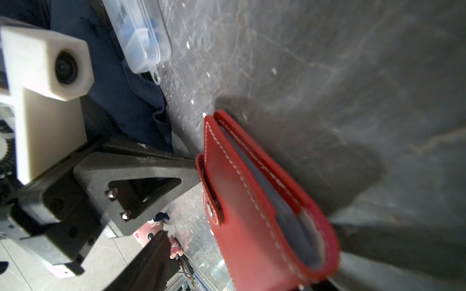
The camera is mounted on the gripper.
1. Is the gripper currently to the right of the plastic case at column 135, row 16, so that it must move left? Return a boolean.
true
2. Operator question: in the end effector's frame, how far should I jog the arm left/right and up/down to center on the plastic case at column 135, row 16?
To line the gripper up with the plastic case at column 135, row 16 in its own frame, it should move 0.05 m left and 0.11 m up.
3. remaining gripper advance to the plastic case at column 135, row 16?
Along the gripper's pointing direction, the plastic case at column 135, row 16 lies ahead of the fingertips by 0.05 m.
